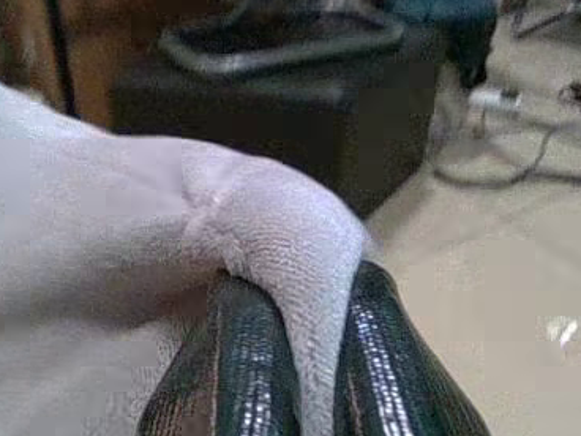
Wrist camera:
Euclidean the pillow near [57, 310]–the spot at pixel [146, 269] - 1.0 in
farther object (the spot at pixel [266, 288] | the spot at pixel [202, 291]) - the spot at pixel [202, 291]
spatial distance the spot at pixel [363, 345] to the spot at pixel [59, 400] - 2.6 in
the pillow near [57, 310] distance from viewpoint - 4.6 in
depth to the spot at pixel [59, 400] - 4.3 in
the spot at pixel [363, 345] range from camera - 2.7 in
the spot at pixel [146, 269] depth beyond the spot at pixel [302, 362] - 1.3 in
